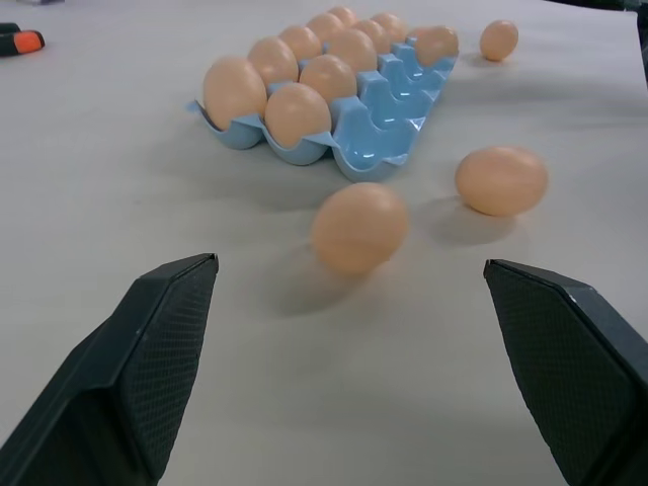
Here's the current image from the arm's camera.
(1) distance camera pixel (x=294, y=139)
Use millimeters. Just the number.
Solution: 228
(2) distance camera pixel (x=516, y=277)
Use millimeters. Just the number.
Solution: 84
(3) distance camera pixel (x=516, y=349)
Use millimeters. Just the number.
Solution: 86
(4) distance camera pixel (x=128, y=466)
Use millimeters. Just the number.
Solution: 61
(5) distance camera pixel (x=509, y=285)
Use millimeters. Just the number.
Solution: 87
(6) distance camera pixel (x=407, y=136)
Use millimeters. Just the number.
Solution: 238
